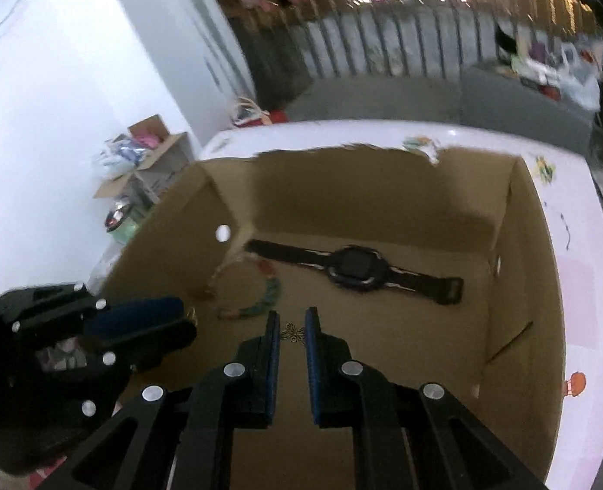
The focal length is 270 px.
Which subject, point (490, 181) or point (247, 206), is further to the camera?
point (247, 206)

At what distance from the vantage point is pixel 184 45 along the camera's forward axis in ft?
2.912

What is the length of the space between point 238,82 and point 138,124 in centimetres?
58.8

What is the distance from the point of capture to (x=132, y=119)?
1.142 meters

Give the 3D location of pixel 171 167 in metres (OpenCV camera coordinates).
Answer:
(-0.655, -0.400, 1.207)

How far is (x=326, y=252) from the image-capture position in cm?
27.1

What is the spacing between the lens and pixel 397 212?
0.218 m

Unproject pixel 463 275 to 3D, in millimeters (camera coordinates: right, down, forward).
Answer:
(148, 26, 211)

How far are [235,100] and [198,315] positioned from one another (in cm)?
122.7

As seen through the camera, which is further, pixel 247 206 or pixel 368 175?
pixel 247 206

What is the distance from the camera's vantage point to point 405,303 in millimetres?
216

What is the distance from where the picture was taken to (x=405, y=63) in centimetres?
156.3

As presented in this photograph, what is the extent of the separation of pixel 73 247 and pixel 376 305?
1582 millimetres

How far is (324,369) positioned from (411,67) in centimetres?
219.8

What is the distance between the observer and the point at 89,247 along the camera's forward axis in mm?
1179

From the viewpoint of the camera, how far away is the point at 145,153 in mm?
1053

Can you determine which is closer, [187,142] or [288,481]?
[288,481]

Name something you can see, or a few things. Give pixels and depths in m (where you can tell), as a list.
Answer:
- round white table [584, 292]
- bead bracelet [270, 297]
- black wristwatch [354, 266]: 0.239 m
- open cardboard box [358, 193]: 0.218 m
- small gold butterfly ornament [293, 334]: 0.231 m
